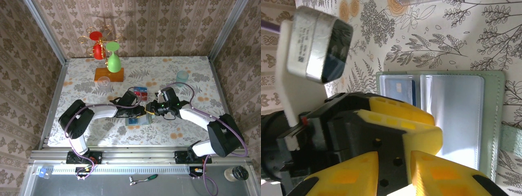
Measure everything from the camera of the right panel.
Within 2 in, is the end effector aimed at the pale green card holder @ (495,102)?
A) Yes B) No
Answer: B
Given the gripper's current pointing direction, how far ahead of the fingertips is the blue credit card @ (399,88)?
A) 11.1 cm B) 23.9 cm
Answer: A
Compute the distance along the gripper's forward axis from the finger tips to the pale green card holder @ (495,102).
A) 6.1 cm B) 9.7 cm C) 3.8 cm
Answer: C
